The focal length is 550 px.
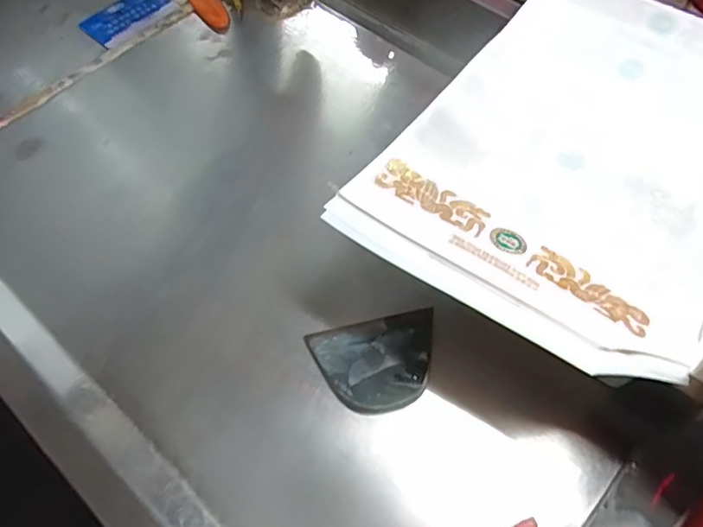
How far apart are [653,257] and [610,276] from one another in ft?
0.123

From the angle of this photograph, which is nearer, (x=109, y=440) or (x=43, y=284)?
(x=109, y=440)

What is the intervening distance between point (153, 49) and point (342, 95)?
0.200 meters

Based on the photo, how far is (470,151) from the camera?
1.174 ft

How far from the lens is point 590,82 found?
0.392m

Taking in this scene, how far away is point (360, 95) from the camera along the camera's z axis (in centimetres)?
61.5

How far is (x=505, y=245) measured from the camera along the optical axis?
0.318 meters

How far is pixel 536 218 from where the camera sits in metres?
0.342

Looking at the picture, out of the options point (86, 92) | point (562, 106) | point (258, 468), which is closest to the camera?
point (258, 468)

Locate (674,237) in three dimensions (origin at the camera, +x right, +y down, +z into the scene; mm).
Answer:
(204, -17, 347)

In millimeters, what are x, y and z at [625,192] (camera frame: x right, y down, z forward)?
(180, -47, 362)

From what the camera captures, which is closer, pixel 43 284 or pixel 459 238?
pixel 459 238

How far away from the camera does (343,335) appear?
361mm

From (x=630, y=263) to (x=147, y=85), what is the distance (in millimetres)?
433

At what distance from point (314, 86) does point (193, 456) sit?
16.21 inches

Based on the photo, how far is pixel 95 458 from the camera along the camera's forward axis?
0.327 m

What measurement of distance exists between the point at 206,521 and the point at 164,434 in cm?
5.7

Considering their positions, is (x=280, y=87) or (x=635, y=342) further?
(x=280, y=87)

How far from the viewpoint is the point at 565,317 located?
0.945ft

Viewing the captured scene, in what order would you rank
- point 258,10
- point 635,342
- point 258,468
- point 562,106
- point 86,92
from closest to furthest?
point 635,342, point 258,468, point 562,106, point 86,92, point 258,10

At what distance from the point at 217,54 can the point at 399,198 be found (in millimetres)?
296

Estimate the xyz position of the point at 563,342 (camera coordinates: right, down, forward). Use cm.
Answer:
(10.8, 4.0, 28.0)

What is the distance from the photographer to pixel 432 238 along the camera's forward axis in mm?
313
